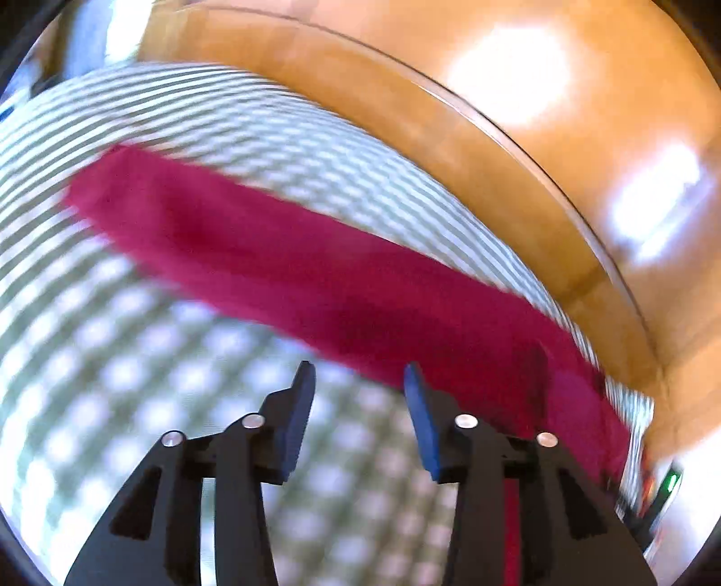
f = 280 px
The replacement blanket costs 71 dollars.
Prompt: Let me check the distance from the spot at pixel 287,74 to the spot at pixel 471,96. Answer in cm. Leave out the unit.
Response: 34.3

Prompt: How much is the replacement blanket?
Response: The replacement blanket costs 71 dollars.

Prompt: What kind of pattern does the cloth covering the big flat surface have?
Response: Green and white checks

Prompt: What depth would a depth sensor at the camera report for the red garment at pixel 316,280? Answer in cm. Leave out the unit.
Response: 18.7

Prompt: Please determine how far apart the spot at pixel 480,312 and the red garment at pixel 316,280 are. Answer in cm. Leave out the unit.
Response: 16.1

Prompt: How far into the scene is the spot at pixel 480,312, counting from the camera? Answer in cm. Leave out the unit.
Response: 25.0

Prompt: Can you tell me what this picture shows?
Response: A robot gripper is held over a dark red piece of fabric lying on a green and white checked cover, with shiny brown wood behind it.

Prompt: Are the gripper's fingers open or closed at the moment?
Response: The gripper's fingers are open, with a gap between them.

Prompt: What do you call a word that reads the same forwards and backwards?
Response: A word that reads the same in both directions is called a palindrome.

